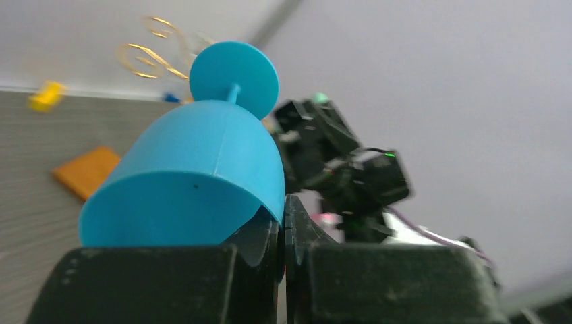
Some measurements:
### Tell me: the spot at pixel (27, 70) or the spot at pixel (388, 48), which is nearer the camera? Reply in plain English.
Comparing the spot at pixel (27, 70) with the spot at pixel (388, 48), the nearer to the camera is the spot at pixel (27, 70).

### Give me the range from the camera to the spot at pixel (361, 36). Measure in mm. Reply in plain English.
From the lens, the spot at pixel (361, 36) is about 816 mm away.

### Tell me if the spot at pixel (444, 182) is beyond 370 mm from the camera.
yes

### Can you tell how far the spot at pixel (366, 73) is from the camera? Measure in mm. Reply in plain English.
Looking through the camera, the spot at pixel (366, 73) is about 822 mm away.

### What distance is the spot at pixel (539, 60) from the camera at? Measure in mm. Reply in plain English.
The camera depth at the spot at pixel (539, 60) is 647 mm.

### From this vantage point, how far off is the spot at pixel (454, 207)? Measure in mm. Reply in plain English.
The spot at pixel (454, 207) is at a depth of 766 mm.

